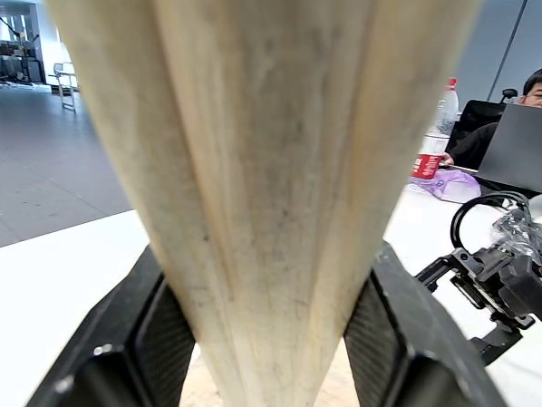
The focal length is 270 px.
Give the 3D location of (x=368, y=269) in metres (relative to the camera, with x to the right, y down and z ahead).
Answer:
(0.022, 0.015, 0.059)

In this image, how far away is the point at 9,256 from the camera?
13.43 inches

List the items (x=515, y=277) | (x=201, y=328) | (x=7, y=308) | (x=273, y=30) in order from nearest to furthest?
(x=273, y=30), (x=201, y=328), (x=515, y=277), (x=7, y=308)

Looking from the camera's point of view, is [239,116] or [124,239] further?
[124,239]

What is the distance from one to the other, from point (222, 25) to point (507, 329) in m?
0.30

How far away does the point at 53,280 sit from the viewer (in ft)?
1.04

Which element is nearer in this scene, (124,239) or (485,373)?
(485,373)

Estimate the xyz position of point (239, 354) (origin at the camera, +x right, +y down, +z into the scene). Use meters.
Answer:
(-0.008, 0.040, 0.071)

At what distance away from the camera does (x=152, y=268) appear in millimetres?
63

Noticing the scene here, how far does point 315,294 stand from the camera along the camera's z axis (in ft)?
0.20

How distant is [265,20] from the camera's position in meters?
0.03

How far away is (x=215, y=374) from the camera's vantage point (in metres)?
0.08

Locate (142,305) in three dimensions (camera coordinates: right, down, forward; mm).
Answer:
(-26, 21, 56)

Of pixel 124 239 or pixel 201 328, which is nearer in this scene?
pixel 201 328

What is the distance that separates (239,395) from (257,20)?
3.82 inches

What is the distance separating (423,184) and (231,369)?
2.969ft

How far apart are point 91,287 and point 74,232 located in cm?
13.4

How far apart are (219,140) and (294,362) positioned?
6.2cm

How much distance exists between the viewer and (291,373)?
0.247ft

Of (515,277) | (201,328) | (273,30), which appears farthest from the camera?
(515,277)

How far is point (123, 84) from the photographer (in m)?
0.04

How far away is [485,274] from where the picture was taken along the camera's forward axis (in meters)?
0.21
